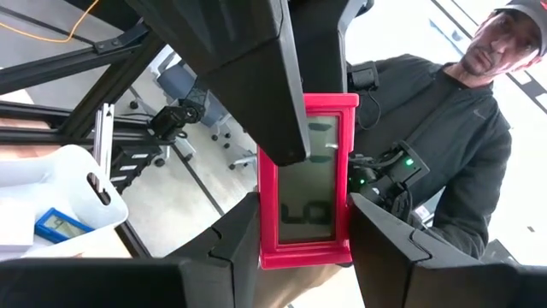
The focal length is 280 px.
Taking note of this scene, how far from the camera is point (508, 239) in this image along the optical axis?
2472 mm

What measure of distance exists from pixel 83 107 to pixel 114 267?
52.3 cm

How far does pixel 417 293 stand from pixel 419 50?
3046 mm

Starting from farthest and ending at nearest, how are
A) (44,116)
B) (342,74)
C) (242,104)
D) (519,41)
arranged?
(519,41) > (44,116) > (342,74) > (242,104)

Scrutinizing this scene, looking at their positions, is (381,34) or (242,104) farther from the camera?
(381,34)

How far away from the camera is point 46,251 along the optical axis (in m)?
0.294

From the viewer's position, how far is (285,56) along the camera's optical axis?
7.6 cm

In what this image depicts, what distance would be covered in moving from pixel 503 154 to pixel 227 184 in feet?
7.545

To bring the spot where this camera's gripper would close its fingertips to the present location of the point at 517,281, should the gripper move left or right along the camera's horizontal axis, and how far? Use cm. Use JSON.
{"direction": "right", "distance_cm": 2.1}

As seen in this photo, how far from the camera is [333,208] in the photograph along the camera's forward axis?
10.0 centimetres

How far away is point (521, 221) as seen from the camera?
2423 millimetres

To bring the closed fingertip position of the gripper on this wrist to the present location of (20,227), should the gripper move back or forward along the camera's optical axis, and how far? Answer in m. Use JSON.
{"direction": "forward", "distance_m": 0.222}

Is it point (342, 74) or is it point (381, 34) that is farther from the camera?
point (381, 34)

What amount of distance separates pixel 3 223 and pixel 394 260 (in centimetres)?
43.7

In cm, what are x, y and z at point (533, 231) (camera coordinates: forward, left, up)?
(240.3, -226.0, -65.4)

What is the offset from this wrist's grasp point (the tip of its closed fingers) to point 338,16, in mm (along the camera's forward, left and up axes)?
(18, -19, 84)

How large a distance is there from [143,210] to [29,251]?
148.7cm

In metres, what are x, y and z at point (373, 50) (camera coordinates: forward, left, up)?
(2.702, -0.961, 1.046)

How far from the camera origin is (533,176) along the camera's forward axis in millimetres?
2330

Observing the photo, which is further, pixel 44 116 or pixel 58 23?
pixel 58 23

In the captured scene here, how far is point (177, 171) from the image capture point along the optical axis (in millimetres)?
2265

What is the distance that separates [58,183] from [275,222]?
45.3cm

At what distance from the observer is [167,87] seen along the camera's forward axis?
2.014 metres

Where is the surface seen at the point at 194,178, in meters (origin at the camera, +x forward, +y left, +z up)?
(2.374, 0.700, -0.185)

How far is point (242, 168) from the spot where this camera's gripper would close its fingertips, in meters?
3.129

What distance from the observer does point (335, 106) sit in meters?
0.095

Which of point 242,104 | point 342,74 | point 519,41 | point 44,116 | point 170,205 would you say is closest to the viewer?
point 242,104
